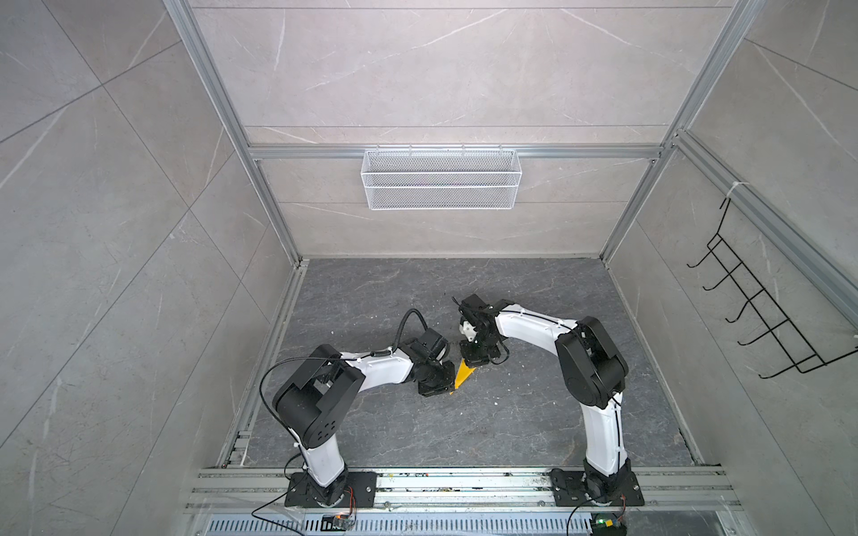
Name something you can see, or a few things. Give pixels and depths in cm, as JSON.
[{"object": "aluminium front rail", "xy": [260, 490], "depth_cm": 76.1}]
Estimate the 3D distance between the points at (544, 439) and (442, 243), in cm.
72.2
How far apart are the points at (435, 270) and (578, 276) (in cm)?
52.0
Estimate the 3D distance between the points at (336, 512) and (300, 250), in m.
0.884
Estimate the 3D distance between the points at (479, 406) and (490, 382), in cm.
7.8
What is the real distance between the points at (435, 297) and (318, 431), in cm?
69.2
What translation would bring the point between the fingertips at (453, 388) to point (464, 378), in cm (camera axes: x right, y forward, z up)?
3.2, 2.1, 2.4
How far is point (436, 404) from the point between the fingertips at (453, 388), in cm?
6.4
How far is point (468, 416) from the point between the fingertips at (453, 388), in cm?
8.1
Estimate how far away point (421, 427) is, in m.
0.841
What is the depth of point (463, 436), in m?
0.829
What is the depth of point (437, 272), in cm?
118.8
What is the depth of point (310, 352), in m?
0.982
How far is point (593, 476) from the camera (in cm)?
66.3
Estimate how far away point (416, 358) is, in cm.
68.8
